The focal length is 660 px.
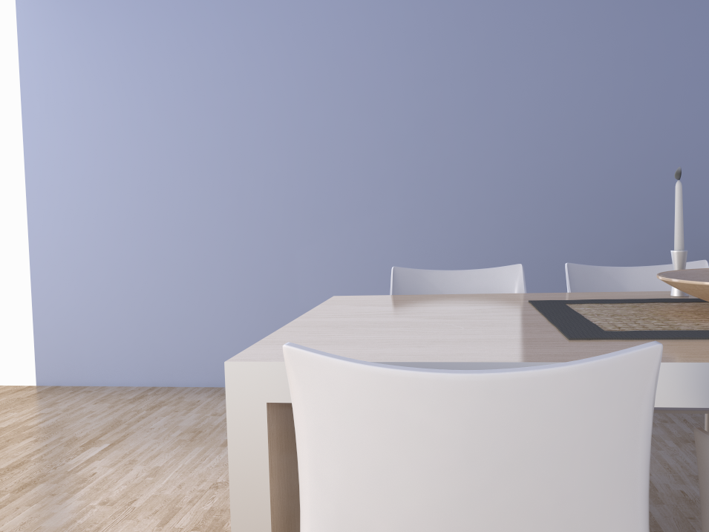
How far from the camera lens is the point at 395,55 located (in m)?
3.67

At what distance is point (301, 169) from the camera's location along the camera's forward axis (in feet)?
12.4

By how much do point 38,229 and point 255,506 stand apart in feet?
11.6

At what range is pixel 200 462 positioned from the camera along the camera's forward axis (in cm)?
267

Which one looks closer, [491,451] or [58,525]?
[491,451]

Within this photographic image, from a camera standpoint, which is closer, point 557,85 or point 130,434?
point 130,434

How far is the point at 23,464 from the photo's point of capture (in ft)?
8.88

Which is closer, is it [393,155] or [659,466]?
[659,466]

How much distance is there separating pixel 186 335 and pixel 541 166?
89.4 inches

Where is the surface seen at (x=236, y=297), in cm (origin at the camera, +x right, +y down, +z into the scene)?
(-70, 19, 389)

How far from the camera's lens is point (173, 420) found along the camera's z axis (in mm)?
3267

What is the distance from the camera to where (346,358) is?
762 millimetres

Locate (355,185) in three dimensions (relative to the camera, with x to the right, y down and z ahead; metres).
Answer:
(0.00, -0.46, 3.75)

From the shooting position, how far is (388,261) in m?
3.74

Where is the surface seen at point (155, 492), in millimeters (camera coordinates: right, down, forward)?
(-717, 815, 2375)

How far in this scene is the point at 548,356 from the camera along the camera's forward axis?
1044 mm

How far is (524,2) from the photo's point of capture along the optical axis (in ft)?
11.6

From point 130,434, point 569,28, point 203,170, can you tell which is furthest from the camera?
point 203,170

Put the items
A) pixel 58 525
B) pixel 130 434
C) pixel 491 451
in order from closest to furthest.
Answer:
1. pixel 491 451
2. pixel 58 525
3. pixel 130 434

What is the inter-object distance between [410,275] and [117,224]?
237 centimetres

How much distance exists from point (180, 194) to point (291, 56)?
1.04 m

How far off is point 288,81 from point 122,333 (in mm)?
1818

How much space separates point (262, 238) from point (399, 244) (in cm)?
80
